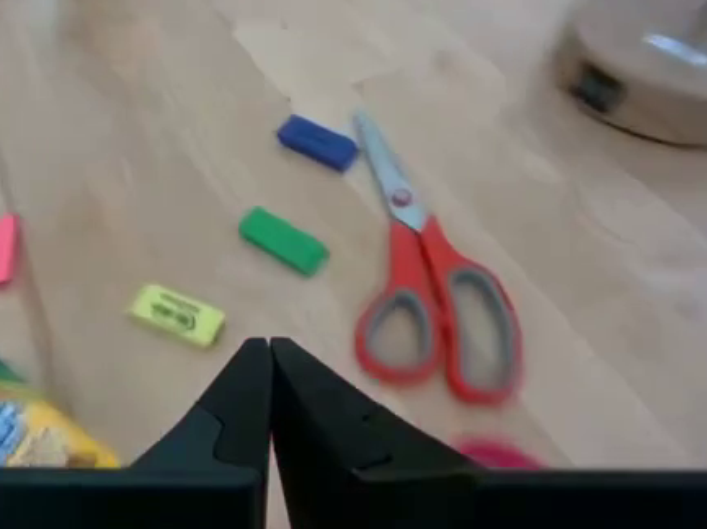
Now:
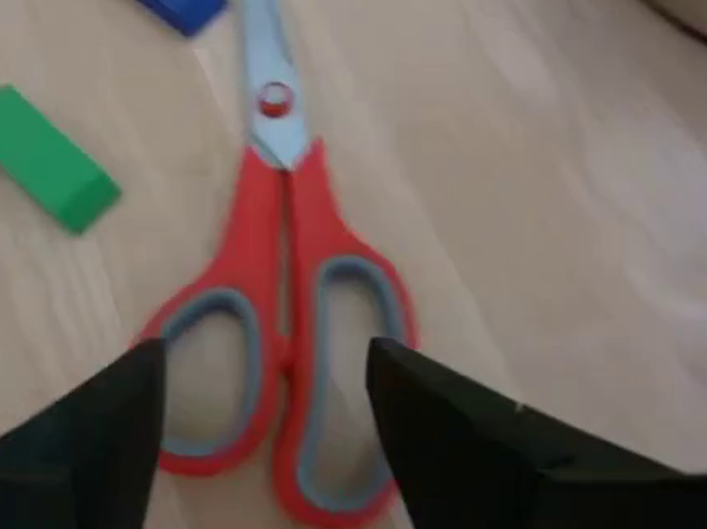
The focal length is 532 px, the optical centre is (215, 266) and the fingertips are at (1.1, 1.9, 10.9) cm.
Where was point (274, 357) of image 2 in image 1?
[437, 322]
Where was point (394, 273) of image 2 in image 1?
[492, 275]
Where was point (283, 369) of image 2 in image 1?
[442, 329]
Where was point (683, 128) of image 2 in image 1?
[644, 187]
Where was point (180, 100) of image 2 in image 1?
[347, 205]
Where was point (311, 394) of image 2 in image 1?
[459, 339]
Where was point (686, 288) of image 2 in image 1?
[666, 269]
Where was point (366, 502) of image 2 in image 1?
[504, 384]
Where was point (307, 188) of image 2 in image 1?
[432, 238]
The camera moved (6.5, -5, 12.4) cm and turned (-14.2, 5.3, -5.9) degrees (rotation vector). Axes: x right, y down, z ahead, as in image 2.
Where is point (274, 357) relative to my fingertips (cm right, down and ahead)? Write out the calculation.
Match in image 1: (437, 322)
Lens distortion: small
With the camera's turn undone = (437, 322) rotated by (14.2, -5.3, 5.9) degrees = (381, 209)
Parallax in y = 209 − 357 = -148 px
Pixels from centre = 209 − 266 = -57 px
Depth = (focal length × move down − pixels from centre × move ahead) ÷ parallax = (532 × (-5) − (-57) × 12.4) ÷ (-148) = (-2660 − (-706.8)) ÷ (-148) = -1953.2 ÷ (-148) = 13.2 cm
Right of the camera = (x − centre x) × depth ÷ focal length = (274 − 215) × 13.2 ÷ 532 = 1.5 cm
Down from the camera = (y − centre y) × depth ÷ focal length = (357 − 266) × 13.2 ÷ 532 = 2.3 cm
From the fingertips = (right, down, depth) − fingertips = (1.5, 2.3, 13.2) − (1.1, 1.9, 10.9) = (0.4, 0.4, 2.3) cm
Is that point where the fingertips would close? no
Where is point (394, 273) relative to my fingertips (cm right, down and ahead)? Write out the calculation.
Match in image 1: (492, 275)
Lens distortion: small
With the camera's turn undone = (492, 275) rotated by (14.2, -5.3, 5.9) degrees = (441, 169)
Parallax in y = 169 − 273 = -104 px
Pixels from centre = 169 − 266 = -97 px
Depth = (focal length × move down − pixels from centre × move ahead) ÷ parallax = (532 × (-5) − (-97) × 12.4) ÷ (-104) = (-2660 − (-1202.8)) ÷ (-104) = -1457.2 ÷ (-104) = 14.0 cm
Right of the camera = (x − centre x) × depth ÷ focal length = (394 − 215) × 14.0 ÷ 532 = 4.7 cm
Down from the camera = (y − centre y) × depth ÷ focal length = (273 − 266) × 14.0 ÷ 532 = 0.2 cm
From the fingertips = (right, down, depth) − fingertips = (4.7, 0.2, 14.0) − (1.1, 1.9, 10.9) = (3.6, -1.7, 3.1) cm
Is that point where the fingertips would close? no
